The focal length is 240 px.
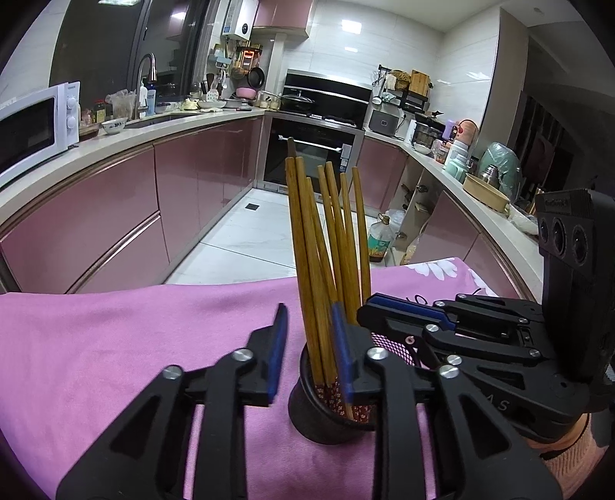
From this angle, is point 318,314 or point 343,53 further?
point 343,53

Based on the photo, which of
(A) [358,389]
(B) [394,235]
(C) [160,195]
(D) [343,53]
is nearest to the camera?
(A) [358,389]

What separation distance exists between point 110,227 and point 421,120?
1962mm

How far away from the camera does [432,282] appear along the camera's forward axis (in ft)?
1.214

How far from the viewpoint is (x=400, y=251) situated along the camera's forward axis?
151.9cm

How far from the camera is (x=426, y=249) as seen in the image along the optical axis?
1.040m

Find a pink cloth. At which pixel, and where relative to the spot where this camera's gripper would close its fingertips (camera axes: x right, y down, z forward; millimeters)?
(135, 346), offset (-180, 65, 51)

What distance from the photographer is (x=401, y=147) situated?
66.43 inches

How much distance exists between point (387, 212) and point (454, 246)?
1.007m

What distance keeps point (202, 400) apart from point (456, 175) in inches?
49.53

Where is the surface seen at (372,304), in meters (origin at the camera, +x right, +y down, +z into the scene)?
(0.038, 0.032, 0.135)

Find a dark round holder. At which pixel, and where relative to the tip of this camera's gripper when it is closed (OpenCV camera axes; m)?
(327, 419), offset (0.011, 0.063, -0.020)

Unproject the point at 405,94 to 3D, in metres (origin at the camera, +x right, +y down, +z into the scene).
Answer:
(0.991, -1.597, 1.880)

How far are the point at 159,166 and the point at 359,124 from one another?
1.869 metres

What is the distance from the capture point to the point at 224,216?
1.761 m

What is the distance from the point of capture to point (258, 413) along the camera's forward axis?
0.560 ft

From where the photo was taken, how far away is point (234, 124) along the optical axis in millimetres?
1405

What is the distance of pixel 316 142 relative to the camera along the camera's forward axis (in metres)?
1.945

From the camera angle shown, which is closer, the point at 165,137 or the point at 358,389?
the point at 358,389
